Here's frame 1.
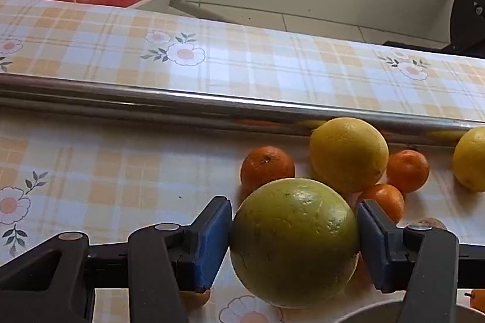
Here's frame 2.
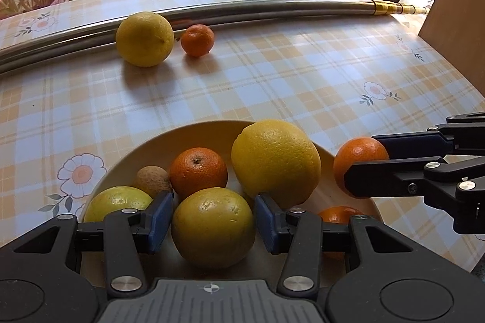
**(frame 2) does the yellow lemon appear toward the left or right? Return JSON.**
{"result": "left"}

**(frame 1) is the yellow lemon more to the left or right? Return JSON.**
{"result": "right"}

